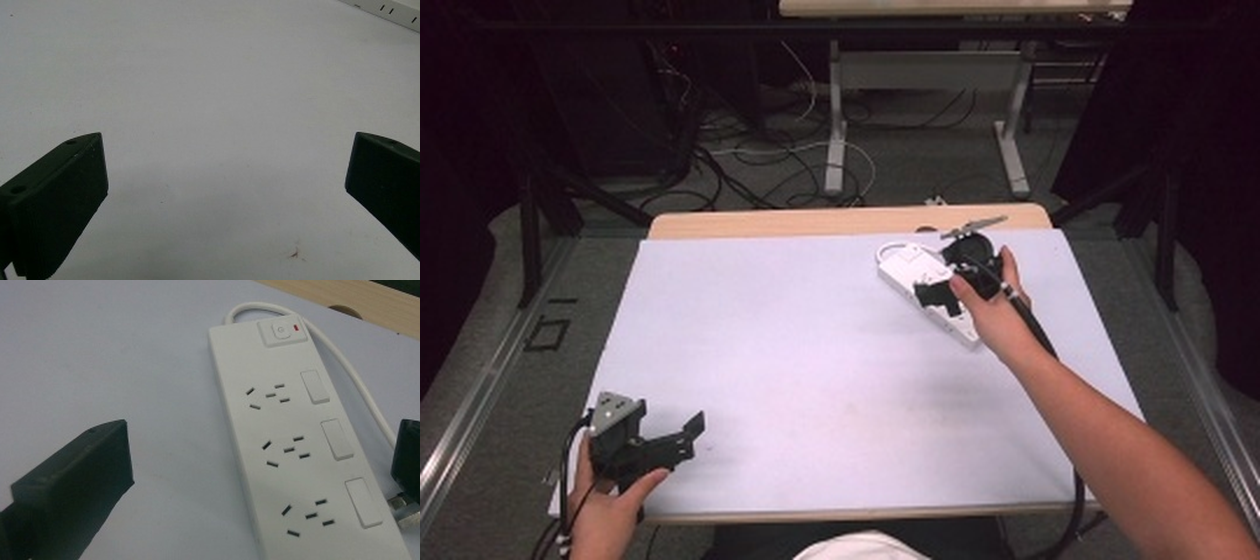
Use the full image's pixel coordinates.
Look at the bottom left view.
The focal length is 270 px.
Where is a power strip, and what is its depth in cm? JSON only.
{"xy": [295, 443], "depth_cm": 18.4}
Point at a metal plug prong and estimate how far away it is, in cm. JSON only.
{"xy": [412, 519], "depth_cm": 18.2}
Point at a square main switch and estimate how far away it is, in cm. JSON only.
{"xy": [279, 333], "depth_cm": 22.3}
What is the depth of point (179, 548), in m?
0.18
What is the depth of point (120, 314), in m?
0.27
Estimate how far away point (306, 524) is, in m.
0.16
